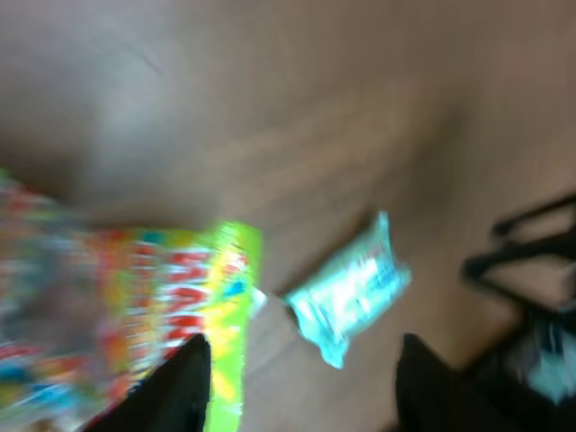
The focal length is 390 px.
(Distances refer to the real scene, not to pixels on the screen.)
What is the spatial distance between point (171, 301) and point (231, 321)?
1.64 inches

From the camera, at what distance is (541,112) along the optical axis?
0.458 meters

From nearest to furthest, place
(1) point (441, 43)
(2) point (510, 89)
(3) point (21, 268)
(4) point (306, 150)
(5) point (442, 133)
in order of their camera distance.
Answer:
(3) point (21, 268) → (4) point (306, 150) → (1) point (441, 43) → (5) point (442, 133) → (2) point (510, 89)

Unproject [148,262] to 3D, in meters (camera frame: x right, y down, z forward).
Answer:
(-0.075, 0.025, 0.212)

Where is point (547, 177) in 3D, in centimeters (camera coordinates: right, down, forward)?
(33.5, -5.0, 49.0)

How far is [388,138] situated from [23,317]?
0.307 m

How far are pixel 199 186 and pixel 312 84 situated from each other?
4.84 inches

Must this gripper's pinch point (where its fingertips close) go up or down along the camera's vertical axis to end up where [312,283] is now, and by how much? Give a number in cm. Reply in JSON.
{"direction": "down", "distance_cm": 2.6}

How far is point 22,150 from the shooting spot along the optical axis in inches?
9.45

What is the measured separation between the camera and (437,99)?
379mm

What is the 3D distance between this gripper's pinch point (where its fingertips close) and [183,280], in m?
0.136

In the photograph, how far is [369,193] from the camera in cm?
36.6

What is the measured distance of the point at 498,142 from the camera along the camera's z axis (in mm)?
433

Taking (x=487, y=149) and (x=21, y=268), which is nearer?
(x=21, y=268)

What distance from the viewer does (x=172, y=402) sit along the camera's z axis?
0.068 metres

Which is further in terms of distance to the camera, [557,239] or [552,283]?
[552,283]

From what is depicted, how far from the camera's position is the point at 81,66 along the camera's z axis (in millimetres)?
245

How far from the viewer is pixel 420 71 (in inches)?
14.31

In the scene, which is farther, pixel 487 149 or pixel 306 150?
pixel 487 149

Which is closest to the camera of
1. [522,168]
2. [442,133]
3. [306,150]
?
[306,150]

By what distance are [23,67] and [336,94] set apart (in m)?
0.220

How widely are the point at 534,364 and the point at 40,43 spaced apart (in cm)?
65.1

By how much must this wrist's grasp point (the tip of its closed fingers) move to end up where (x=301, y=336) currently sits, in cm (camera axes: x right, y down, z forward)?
(1.1, 7.9, 26.9)

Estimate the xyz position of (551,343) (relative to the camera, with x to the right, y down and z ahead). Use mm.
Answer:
(372, 180, 534)

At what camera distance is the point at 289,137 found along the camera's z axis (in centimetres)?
31.7

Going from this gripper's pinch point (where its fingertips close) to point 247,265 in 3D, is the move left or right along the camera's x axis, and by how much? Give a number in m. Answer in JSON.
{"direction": "left", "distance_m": 0.026}

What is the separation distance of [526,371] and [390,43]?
0.473 meters
